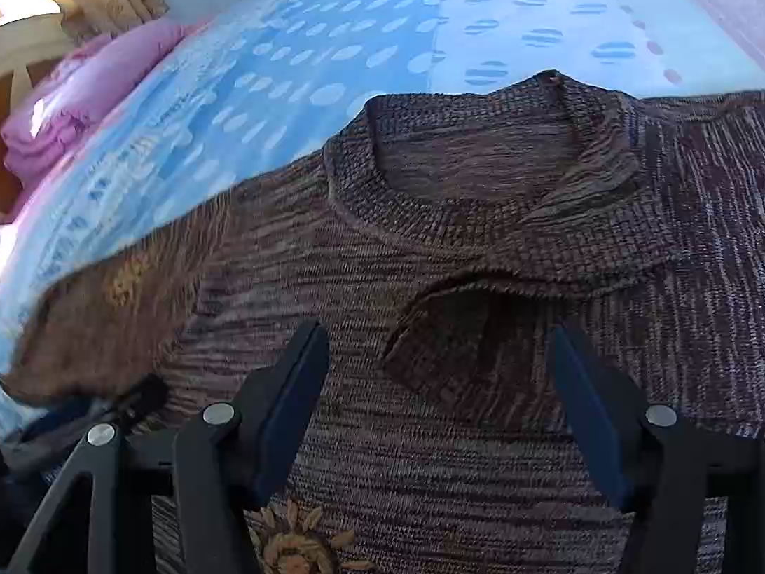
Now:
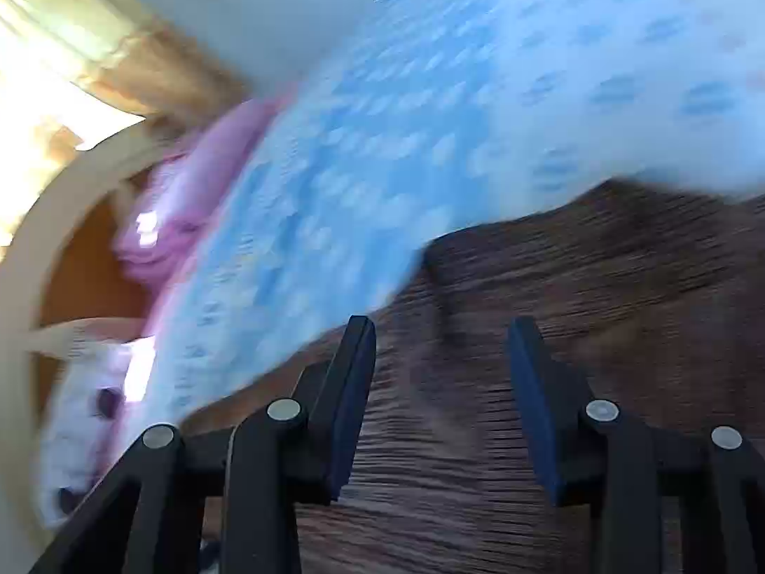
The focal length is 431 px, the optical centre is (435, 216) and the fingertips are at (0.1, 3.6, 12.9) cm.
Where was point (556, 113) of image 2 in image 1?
[493, 42]
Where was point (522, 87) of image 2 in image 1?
[464, 24]
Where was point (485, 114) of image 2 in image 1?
[428, 37]
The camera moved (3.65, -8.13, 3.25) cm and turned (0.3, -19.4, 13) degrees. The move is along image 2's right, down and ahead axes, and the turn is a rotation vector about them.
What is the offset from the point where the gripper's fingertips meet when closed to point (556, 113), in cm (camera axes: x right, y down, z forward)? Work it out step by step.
Same point in image 1: (493, 42)
Lens distortion: too large to triangulate
Depth ≈ 23.1 cm
Right of the camera ≈ 6.8 cm
Down from the camera ≈ -5.8 cm
Offset = (right, down, depth) − fingertips = (6.8, -5.8, 23.1) − (0.1, 3.6, 12.9) = (6.7, -9.4, 10.2) cm
Between the fingers? no
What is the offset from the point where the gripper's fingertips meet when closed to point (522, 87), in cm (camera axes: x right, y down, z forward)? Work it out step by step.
Same point in image 1: (464, 24)
Lens distortion: too large to triangulate
Depth ≈ 27.1 cm
Right of the camera ≈ 5.7 cm
Down from the camera ≈ -8.5 cm
Offset = (right, down, depth) − fingertips = (5.7, -8.5, 27.1) − (0.1, 3.6, 12.9) = (5.6, -12.1, 14.2) cm
Between the fingers? no
